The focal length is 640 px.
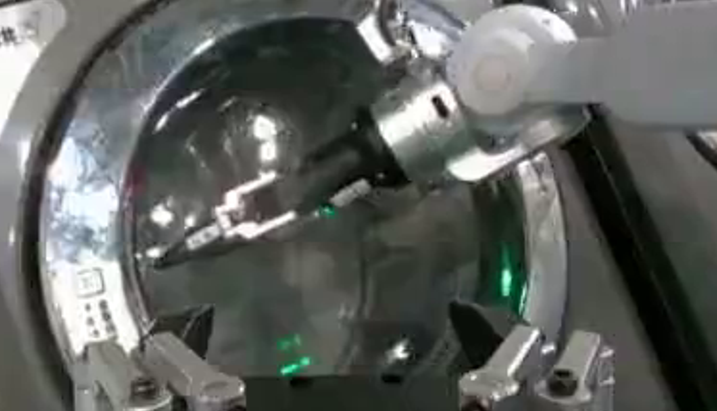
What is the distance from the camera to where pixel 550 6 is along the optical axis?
832mm

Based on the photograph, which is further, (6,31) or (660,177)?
(660,177)

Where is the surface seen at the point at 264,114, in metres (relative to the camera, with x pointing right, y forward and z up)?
(-0.103, 0.681, 0.099)

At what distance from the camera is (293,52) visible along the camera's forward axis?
26.65 inches

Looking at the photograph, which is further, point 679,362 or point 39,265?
point 679,362

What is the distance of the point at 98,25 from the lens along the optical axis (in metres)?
0.589

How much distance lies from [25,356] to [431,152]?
384mm

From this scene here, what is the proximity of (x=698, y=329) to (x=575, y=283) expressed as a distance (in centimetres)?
17.2

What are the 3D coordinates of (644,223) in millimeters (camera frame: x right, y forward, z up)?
(357, 826, -22)

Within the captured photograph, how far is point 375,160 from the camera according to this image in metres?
0.467

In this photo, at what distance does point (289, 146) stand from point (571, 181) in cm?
36.4

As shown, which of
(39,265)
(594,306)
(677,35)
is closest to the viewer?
(677,35)

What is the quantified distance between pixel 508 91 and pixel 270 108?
0.320 meters

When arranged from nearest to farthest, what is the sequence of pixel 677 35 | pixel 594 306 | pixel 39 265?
1. pixel 677 35
2. pixel 39 265
3. pixel 594 306

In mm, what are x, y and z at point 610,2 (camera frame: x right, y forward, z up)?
(331, 850, 268)

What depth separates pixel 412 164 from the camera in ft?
1.507

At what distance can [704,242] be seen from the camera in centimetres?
82.5

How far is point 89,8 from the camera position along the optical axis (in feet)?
1.932

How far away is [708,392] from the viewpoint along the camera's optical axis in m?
0.808

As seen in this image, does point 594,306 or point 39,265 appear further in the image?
point 594,306

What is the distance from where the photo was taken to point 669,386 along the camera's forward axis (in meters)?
0.818

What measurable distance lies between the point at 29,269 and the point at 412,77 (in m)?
0.372

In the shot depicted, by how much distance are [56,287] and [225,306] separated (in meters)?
0.170
